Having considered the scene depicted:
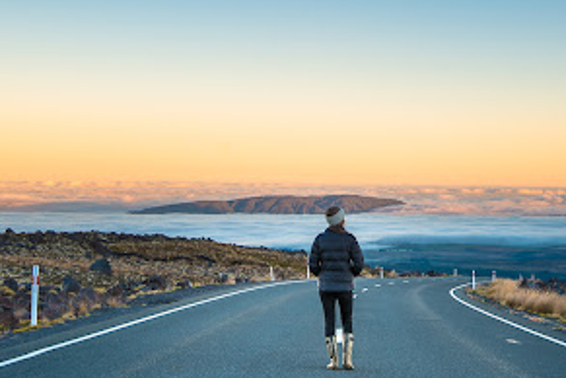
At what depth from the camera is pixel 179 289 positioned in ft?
117

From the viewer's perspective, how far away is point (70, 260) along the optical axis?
197 feet

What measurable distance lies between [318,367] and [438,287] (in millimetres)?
34752

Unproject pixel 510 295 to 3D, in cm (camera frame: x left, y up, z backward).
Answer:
(-884, -411, -3237)

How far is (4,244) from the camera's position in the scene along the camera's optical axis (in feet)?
226

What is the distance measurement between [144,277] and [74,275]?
384 cm

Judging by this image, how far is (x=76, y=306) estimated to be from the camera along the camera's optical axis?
23281 mm

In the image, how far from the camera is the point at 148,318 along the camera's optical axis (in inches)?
762

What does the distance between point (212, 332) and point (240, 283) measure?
26.9m

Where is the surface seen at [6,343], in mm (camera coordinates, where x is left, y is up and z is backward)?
(4713, -2625, -15449)

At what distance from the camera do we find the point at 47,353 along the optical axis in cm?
1318

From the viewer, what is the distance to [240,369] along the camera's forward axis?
1110cm

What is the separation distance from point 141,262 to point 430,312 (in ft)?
150

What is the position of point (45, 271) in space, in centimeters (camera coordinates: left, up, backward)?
(1194, -409, -4495)

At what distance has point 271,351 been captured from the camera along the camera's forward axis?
12.9m

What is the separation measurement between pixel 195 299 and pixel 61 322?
7.03m

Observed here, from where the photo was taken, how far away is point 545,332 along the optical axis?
18.1m

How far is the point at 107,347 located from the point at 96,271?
33447mm
